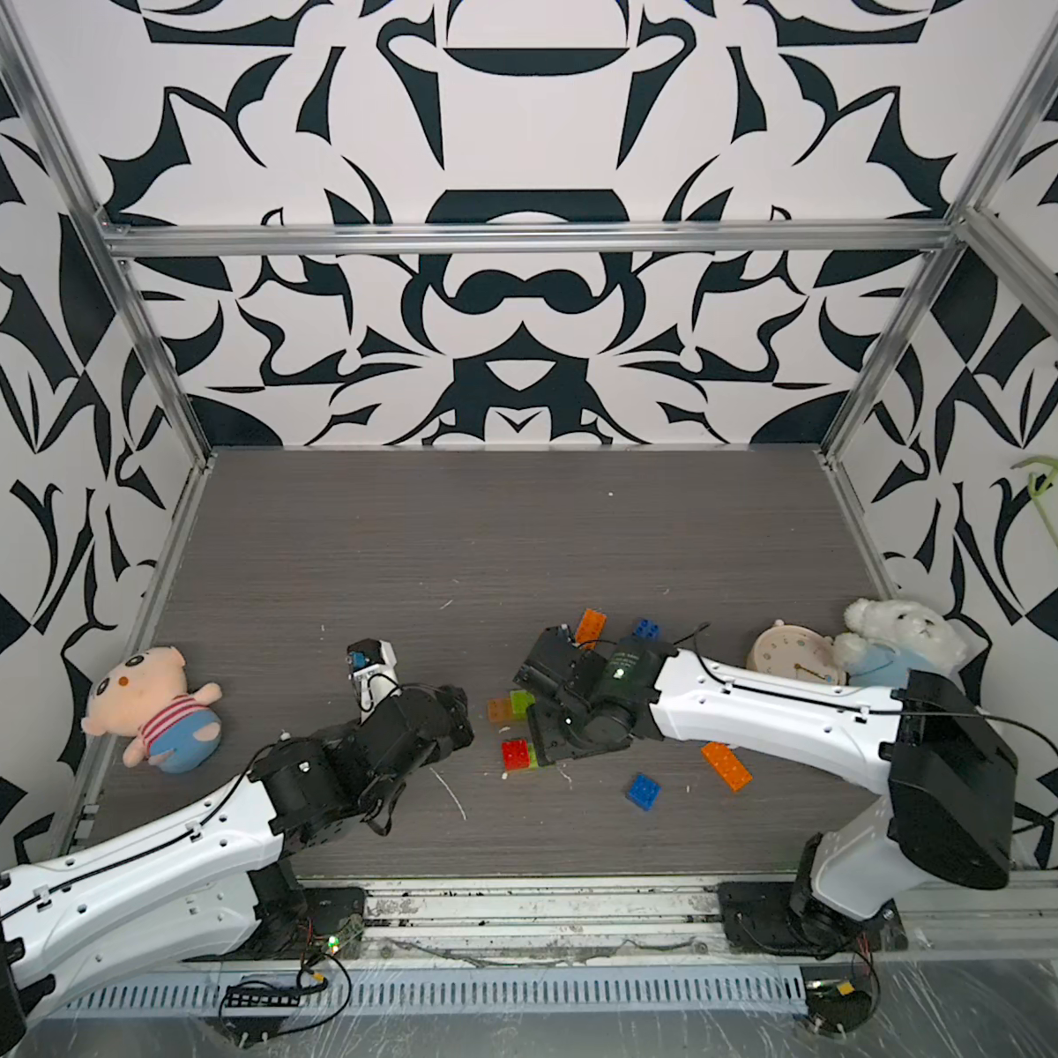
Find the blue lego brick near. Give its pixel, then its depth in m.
(644, 793), 0.829 m
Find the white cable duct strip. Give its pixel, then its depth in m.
(743, 983), 0.722 m
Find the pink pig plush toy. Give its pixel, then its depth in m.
(175, 726), 0.827 m
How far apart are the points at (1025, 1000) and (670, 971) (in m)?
0.374
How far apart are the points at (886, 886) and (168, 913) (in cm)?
61.1
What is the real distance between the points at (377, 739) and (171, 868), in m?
0.177
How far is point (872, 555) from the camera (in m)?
1.149
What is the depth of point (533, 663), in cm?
64.7
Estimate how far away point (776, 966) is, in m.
0.731
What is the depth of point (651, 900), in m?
0.776
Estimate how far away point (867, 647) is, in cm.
87.5
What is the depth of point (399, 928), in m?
0.755
